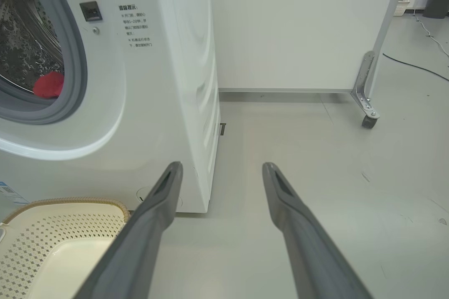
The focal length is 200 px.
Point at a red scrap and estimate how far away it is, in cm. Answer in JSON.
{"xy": [49, 84], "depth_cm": 38.7}
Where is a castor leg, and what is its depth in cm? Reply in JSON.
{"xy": [368, 121], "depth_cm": 72.7}
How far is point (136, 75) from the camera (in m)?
0.27
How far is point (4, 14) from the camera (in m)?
0.47
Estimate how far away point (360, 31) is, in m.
0.68
